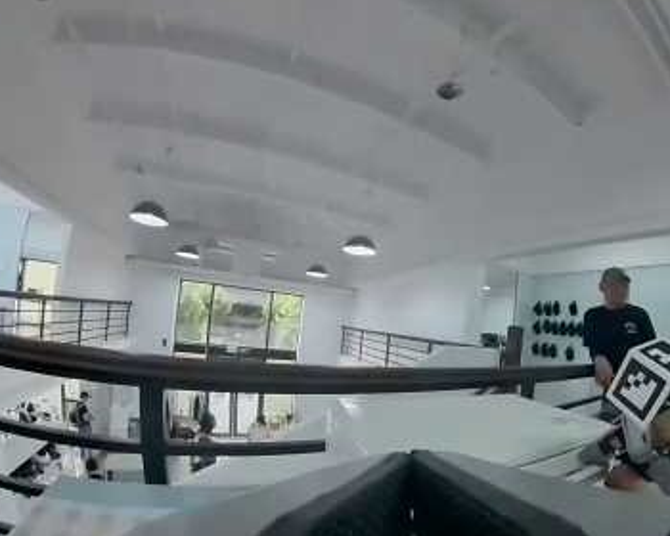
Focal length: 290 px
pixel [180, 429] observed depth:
6.12 metres
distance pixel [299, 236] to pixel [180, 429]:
5.38 metres
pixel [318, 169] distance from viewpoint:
4.67 metres
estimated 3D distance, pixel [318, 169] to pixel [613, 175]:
3.98 metres
